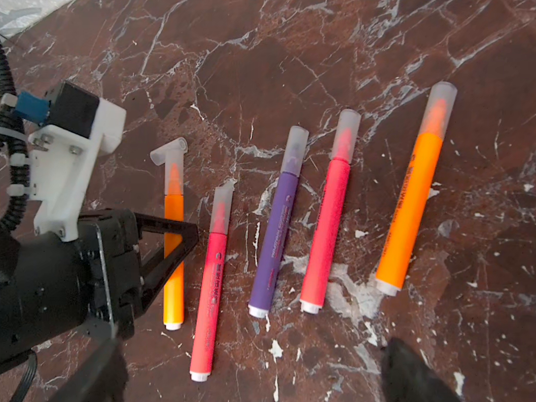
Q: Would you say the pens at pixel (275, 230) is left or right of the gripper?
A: Right.
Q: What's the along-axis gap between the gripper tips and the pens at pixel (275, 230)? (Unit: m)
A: ~0.142m.
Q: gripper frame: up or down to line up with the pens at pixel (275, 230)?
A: Down.
